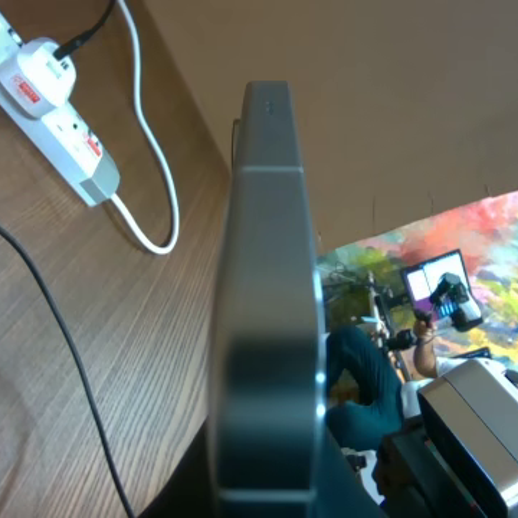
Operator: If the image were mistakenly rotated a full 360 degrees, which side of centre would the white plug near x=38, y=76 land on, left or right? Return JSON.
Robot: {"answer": "left"}
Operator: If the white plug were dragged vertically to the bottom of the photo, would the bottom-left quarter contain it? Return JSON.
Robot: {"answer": "yes"}
